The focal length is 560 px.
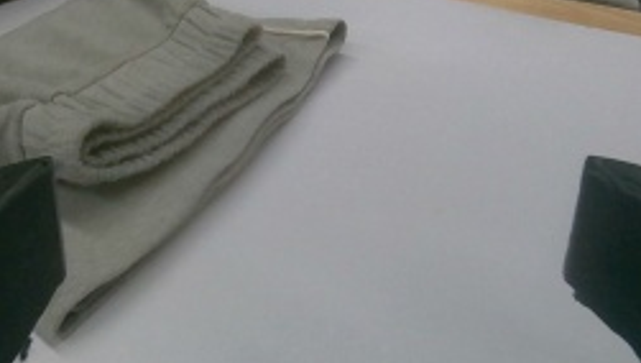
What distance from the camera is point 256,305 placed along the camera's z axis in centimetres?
20.5

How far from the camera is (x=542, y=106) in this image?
31.2cm

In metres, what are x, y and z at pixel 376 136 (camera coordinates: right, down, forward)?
(0.028, -0.023, 0.289)

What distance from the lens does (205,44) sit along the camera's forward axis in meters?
0.290

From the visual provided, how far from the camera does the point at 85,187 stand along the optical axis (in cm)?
24.7

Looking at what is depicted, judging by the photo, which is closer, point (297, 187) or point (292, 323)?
point (292, 323)

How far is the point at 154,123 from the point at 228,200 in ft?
0.178

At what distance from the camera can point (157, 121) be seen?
0.858 ft

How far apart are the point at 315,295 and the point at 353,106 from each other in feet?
0.432

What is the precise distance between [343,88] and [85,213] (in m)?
0.163

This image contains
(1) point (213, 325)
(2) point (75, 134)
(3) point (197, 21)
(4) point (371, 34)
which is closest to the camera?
(1) point (213, 325)

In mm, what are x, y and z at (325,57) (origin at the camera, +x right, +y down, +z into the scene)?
(2, -74, 331)

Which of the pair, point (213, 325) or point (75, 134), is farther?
point (75, 134)

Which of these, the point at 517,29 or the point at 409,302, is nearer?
the point at 409,302

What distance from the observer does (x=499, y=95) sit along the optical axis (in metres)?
0.320

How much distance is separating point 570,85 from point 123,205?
0.252 metres

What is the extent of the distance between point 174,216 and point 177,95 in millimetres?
67

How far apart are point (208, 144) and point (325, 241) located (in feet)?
0.276

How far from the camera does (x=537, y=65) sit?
0.347 meters

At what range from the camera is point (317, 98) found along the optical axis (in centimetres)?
31.6

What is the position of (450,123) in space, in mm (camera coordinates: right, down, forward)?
(66, -30, 297)

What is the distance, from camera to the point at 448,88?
32.6 centimetres

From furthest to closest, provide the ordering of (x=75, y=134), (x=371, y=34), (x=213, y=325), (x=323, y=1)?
(x=323, y=1)
(x=371, y=34)
(x=75, y=134)
(x=213, y=325)
